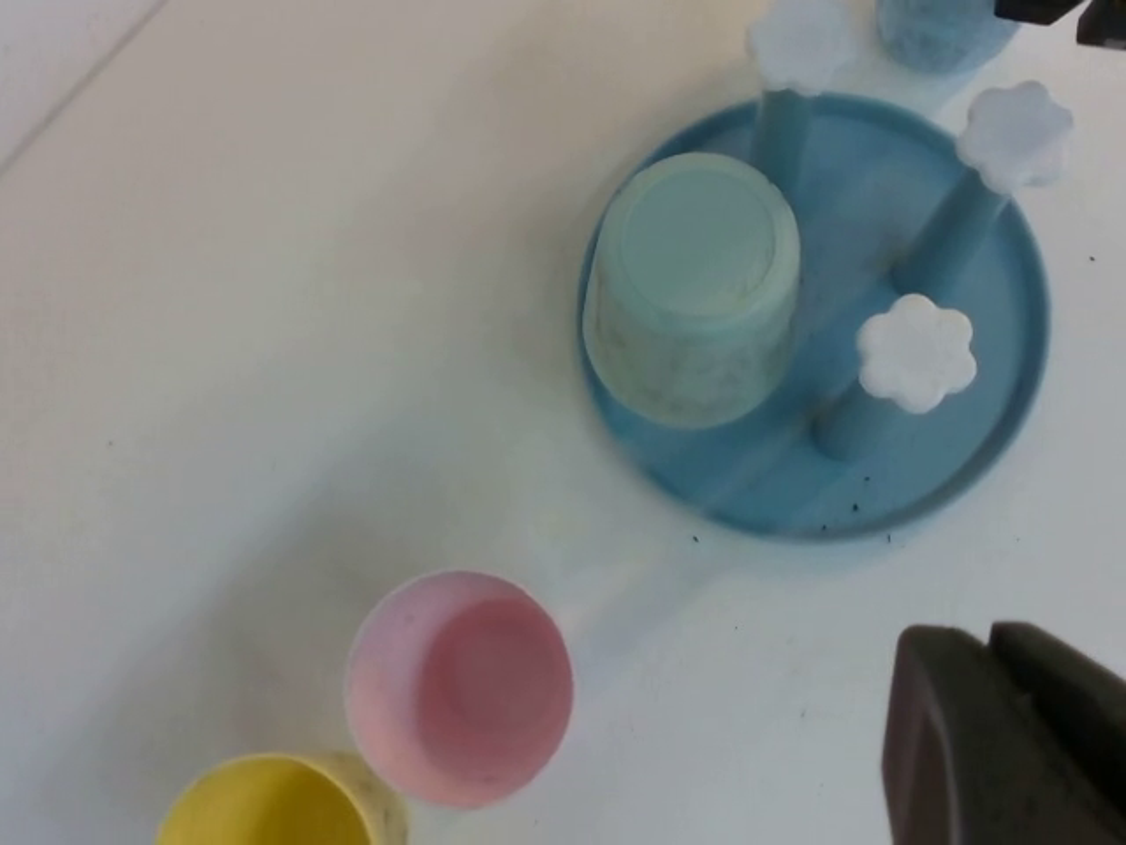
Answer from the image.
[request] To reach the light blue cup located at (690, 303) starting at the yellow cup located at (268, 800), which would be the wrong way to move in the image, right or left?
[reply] Left.
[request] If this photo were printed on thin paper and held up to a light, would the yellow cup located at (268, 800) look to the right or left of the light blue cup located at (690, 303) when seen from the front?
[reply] Left.
